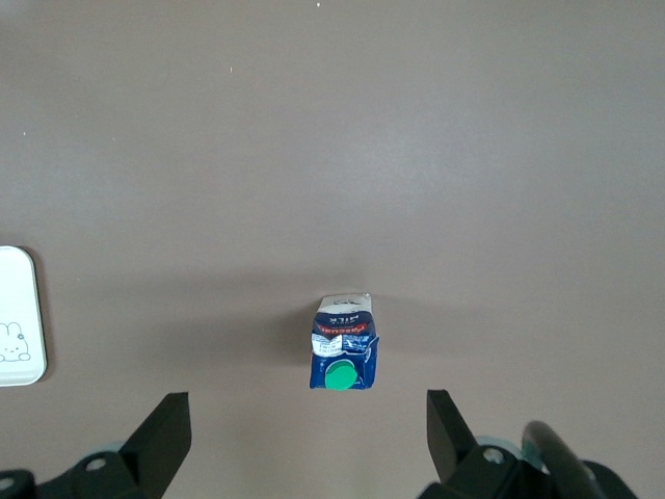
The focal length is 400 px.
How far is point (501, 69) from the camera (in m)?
0.577
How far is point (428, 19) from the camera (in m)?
0.572
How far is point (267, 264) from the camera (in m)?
0.614
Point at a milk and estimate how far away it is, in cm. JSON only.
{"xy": [346, 355], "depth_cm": 42.6}
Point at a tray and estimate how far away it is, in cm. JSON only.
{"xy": [16, 312], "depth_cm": 62.0}
